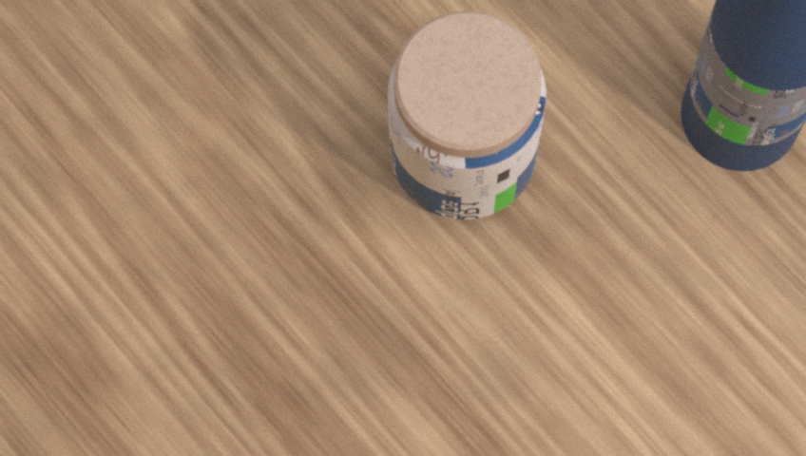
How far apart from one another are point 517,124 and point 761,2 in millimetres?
124

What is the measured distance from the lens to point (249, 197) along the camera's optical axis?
1.06 meters

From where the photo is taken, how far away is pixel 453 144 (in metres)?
0.96

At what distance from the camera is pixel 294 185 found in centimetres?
106.3

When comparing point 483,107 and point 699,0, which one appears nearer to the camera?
point 483,107

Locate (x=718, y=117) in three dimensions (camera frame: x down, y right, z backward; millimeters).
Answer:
(-52, 148, -1009)

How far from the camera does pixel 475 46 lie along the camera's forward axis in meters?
0.97

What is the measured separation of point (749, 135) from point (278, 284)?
238mm

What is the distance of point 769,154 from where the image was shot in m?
1.04

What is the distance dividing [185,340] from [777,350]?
0.29m

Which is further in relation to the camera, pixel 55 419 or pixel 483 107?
pixel 55 419

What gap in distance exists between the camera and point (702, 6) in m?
1.09

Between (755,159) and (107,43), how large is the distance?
1.077 ft

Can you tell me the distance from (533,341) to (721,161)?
5.09 inches

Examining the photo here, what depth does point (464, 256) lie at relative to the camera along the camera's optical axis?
1052 millimetres

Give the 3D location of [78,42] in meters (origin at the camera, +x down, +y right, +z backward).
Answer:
(-0.094, -0.164, -1.086)

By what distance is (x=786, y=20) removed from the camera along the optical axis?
905mm

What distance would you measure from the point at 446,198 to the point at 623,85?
12.0 centimetres

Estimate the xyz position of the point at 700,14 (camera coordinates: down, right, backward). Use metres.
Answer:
(-0.108, 0.150, -1.088)

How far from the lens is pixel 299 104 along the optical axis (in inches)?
42.34
